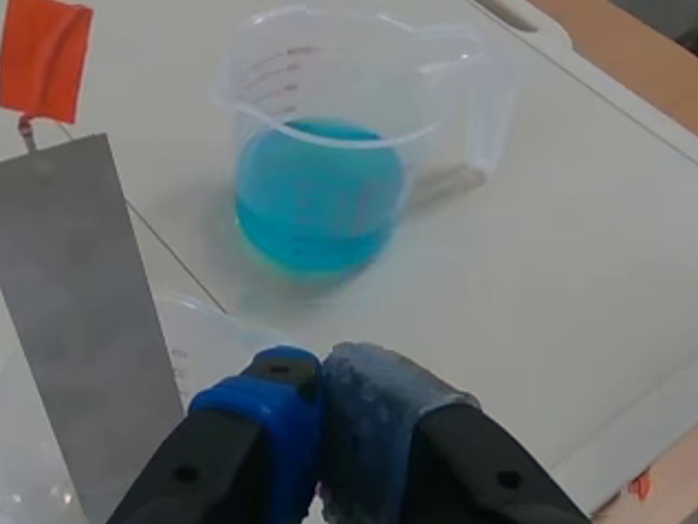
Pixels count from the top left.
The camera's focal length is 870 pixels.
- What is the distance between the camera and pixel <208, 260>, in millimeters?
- About 393 mm.
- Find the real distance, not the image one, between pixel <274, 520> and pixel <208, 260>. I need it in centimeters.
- About 30.7 cm.
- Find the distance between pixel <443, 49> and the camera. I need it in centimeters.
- About 39.1 cm.
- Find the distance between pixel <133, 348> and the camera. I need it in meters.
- About 0.275 m.
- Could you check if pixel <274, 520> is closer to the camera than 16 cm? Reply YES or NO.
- YES.
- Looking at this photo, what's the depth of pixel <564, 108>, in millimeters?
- About 492 mm.
